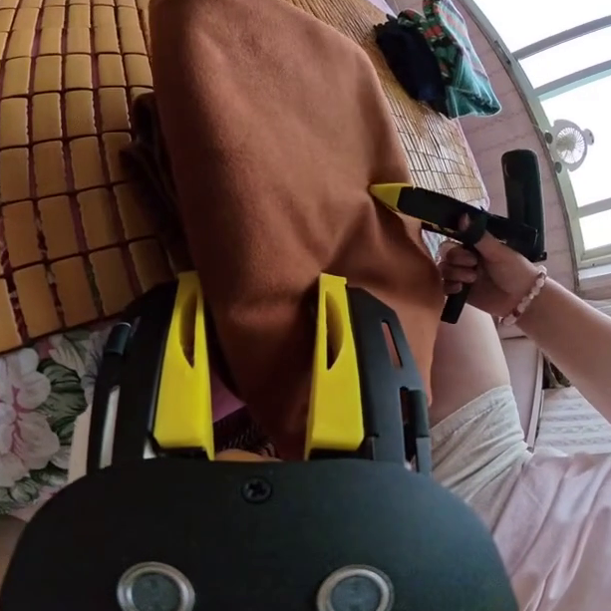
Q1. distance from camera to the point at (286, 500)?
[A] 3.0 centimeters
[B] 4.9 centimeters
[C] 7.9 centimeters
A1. [B] 4.9 centimeters

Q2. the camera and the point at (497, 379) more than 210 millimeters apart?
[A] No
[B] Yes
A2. [B] Yes

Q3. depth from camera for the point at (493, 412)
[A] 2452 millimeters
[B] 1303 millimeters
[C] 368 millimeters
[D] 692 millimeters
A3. [C] 368 millimeters

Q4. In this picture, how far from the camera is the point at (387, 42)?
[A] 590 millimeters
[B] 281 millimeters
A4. [A] 590 millimeters

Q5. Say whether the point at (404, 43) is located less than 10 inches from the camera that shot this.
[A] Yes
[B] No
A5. [B] No

